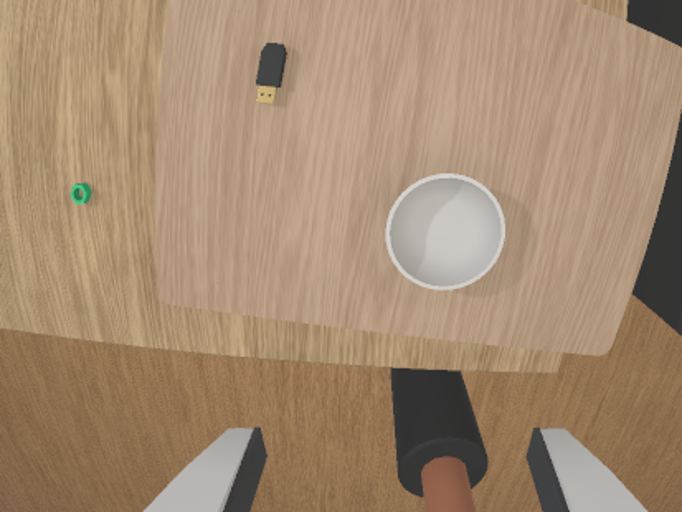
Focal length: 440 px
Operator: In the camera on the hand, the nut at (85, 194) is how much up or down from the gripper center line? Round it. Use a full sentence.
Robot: The end-effector-frame vertical offset from the gripper line to the nut at (85, 194) comes out to 3 cm up.
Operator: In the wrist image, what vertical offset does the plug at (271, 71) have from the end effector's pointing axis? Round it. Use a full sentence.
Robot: To bring the jaws onto the plug at (271, 71) vertically in the wrist view, the gripper should travel 10 cm up.
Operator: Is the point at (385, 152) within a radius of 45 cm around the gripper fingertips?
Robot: yes
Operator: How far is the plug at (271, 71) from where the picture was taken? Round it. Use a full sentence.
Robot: The distance between the lens and the plug at (271, 71) is 26 cm.
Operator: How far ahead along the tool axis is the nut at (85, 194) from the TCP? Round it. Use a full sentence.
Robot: Measured along the approach axis, the fingertips are short of the nut at (85, 194) by 21 cm.
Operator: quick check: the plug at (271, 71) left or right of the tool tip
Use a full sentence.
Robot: The side of the gripper that the plug at (271, 71) is on is the left.
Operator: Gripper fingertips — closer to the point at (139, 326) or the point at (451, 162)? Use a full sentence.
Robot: Among the point at (139, 326) and the point at (451, 162), the end effector's fingertips are closer to the point at (451, 162).
